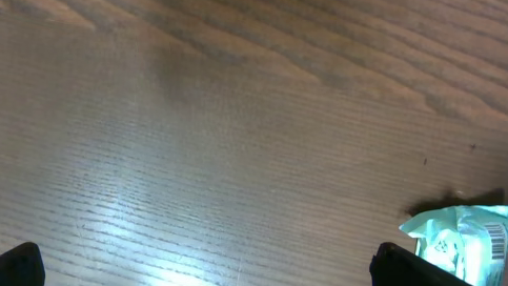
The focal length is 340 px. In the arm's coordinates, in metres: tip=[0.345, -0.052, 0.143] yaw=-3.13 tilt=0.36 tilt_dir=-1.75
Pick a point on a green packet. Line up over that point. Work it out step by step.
Green packet: pixel (462, 232)
Going straight down, the gripper lands at: (188, 167)
Gap right in the picture ≈ 0.191 m
Gap up in the picture ≈ -0.042 m
Picture right, in the arm's axes = (cos(yaw), sin(yaw)) = (cos(-3.13), sin(-3.13)) = (-1.000, -0.012)
Picture up, in the arm's axes = (-sin(yaw), cos(yaw)) = (0.012, -1.000)
Move = gap right × picture right + gap up × picture up = 0.191 × (-1.000, -0.012) + (-0.042) × (0.012, -1.000) = (-0.192, 0.040) m
Goal = tip + move = (0.345, -0.052) + (-0.192, 0.040) = (0.153, -0.012) m
Distance to move = √((-0.192)² + 0.040²) = 0.196 m
Lined up already (within 0.02 m)? 0.196 ≥ 0.02, so no
